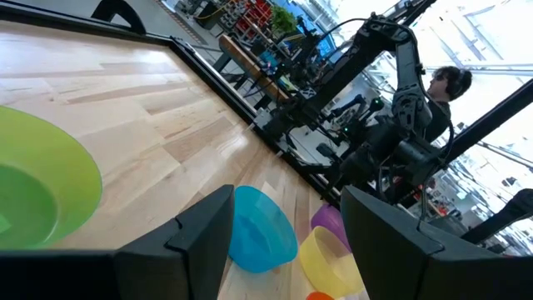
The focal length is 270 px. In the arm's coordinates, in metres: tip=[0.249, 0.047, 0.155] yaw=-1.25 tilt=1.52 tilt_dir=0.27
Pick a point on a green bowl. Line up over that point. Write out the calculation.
Green bowl: at (33, 183)
Going straight down, the gripper lands: below the image
Gap right in the image ≈ -0.116 m
Gap up in the image ≈ 0.099 m
Image right, in the arm's axes = (cos(yaw), sin(yaw)) = (cos(-1.25), sin(-1.25)) = (0.315, -0.949)
Image up, in the arm's axes = (-sin(yaw), cos(yaw)) = (0.949, 0.315)
Move = gap right × image right + gap up × image up = -0.116 × (0.315, -0.949) + 0.099 × (0.949, 0.315) = (0.057, 0.141) m
New position = tip + move = (0.249, 0.047) + (0.057, 0.141) = (0.306, 0.188) m
Length of the move = √(0.057² + 0.141²) = 0.152 m
Lined up to begin with (within 0.02 m)? 0.152 ≥ 0.02, so no
